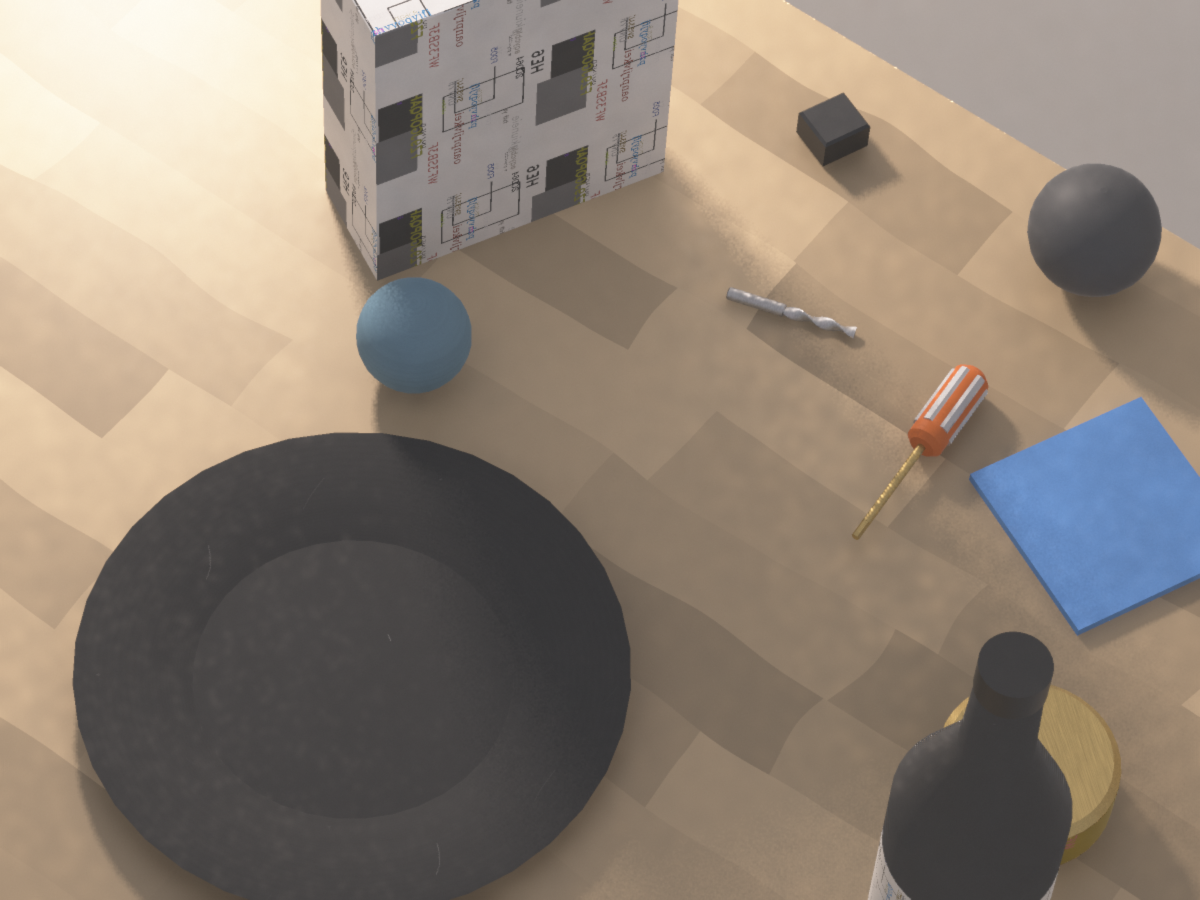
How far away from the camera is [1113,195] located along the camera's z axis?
203.9 cm

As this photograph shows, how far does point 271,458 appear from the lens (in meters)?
1.998

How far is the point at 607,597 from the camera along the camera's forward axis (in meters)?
1.962

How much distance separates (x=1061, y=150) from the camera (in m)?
2.546

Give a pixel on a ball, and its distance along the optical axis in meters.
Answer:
[1094, 230], 2.034 meters

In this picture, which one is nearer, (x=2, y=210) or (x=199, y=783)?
(x=199, y=783)

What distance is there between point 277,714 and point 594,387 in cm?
24.1

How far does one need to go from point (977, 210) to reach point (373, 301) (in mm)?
324

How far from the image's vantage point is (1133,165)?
2.511m

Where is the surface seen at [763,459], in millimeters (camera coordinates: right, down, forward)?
(80, 5, 2025)

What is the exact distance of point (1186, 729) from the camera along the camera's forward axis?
195.2 centimetres

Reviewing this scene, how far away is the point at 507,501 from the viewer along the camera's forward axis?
1.991 metres

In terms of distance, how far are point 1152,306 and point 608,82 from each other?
11.80 inches

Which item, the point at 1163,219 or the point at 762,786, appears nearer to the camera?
the point at 762,786

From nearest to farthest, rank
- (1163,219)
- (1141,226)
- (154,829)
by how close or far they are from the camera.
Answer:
(154,829) < (1141,226) < (1163,219)

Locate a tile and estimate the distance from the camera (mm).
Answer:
[1101,513], 2010 mm

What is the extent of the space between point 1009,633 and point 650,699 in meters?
0.354

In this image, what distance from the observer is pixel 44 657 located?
1.949 m

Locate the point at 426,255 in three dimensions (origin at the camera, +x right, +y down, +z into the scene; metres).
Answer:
(-0.087, -0.098, 2.076)
